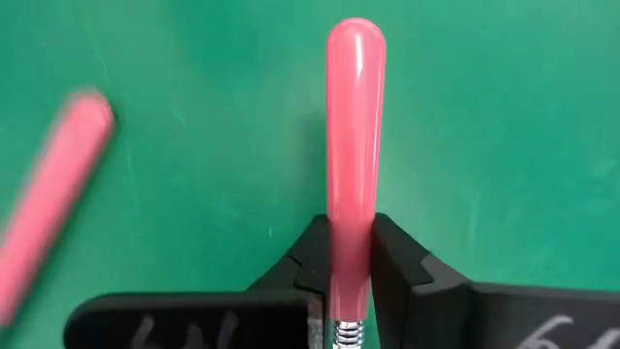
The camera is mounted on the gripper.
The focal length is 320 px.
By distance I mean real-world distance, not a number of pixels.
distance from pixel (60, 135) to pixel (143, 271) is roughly 6.6 centimeters
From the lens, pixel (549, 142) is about 15.6 centimeters away.
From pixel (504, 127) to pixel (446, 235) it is 6.2 centimeters.
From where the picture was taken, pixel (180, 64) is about 14.6 centimeters away.
